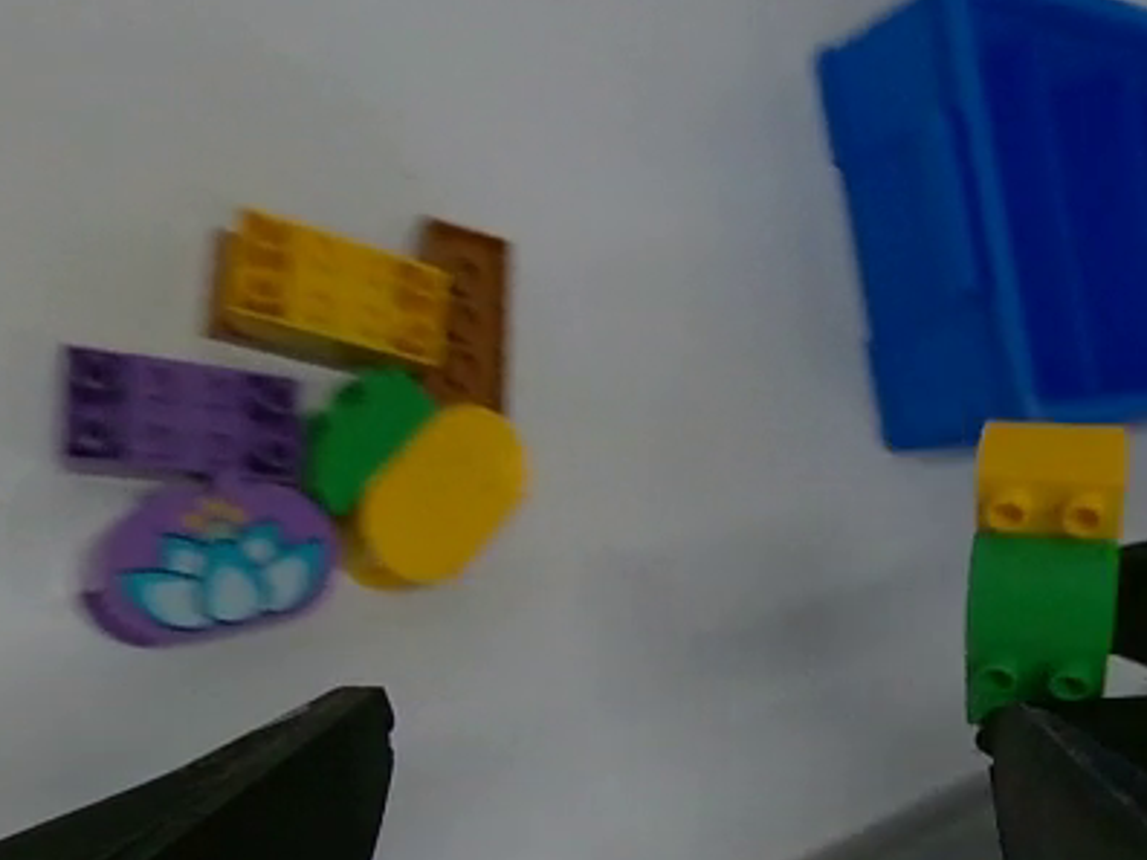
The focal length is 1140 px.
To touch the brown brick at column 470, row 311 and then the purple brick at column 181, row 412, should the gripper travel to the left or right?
left
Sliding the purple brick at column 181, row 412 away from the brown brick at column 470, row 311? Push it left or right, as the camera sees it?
left
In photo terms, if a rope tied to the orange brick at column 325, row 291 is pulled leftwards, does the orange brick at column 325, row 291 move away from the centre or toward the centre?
away from the centre
